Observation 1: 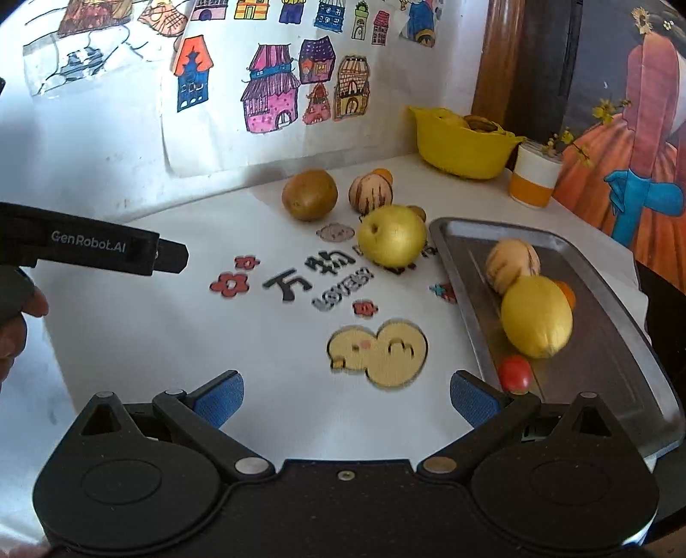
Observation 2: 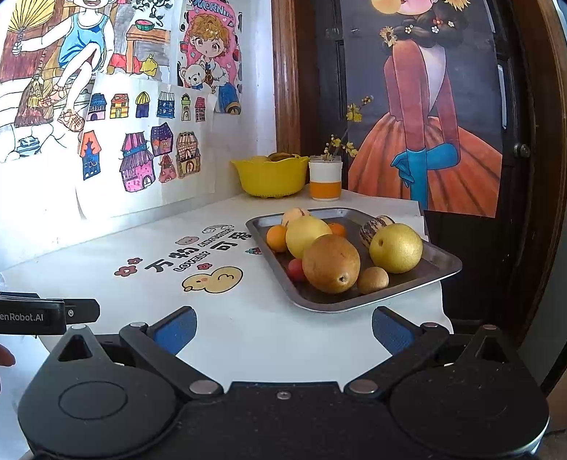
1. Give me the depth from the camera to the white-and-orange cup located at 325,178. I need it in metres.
0.630
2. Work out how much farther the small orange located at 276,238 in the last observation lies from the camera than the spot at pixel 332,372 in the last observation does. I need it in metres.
0.185
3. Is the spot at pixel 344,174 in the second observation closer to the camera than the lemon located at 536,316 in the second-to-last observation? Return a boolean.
False
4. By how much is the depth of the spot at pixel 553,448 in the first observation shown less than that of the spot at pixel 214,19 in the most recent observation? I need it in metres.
0.488
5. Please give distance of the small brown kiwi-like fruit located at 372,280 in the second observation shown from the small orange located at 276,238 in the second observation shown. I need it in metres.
0.146
